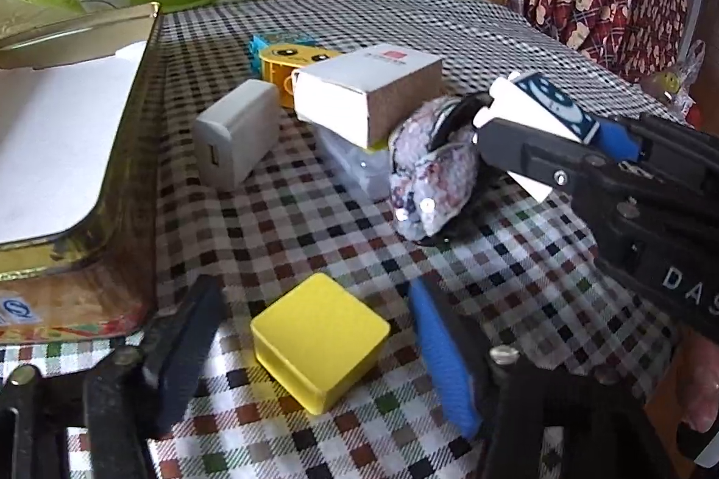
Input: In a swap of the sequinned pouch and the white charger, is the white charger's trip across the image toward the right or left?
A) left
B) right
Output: B
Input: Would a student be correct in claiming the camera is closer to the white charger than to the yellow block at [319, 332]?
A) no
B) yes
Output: A
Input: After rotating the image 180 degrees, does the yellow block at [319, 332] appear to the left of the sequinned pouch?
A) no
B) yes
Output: A
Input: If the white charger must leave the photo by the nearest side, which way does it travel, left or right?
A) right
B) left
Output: B
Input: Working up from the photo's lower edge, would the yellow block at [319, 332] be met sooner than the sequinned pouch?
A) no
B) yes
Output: B
